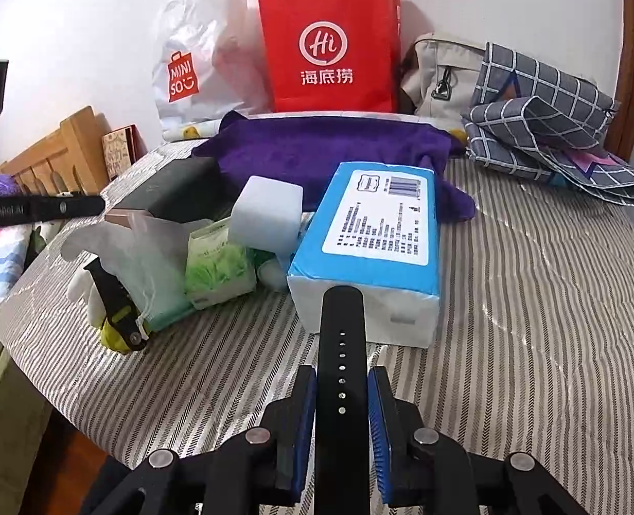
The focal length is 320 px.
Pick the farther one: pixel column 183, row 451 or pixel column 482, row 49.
pixel column 482, row 49
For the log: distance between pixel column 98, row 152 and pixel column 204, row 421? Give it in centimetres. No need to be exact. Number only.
108
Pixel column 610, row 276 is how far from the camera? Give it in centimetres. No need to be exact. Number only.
23
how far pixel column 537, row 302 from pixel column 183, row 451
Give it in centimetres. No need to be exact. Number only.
29
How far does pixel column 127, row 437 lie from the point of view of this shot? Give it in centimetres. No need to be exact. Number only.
17
